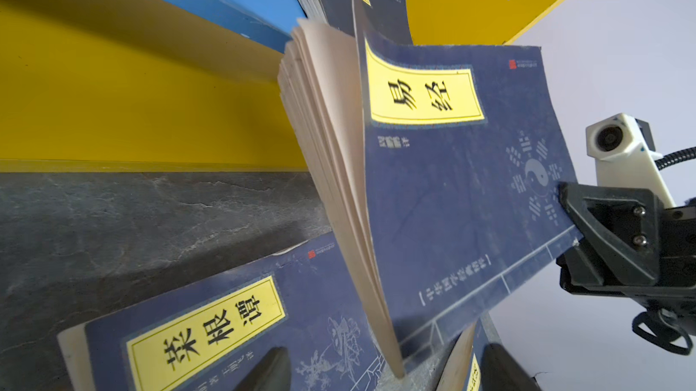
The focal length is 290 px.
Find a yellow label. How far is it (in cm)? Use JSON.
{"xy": [175, 349], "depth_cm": 15.1}
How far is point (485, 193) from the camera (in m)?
0.148
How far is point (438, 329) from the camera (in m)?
0.108
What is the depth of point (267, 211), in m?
0.280
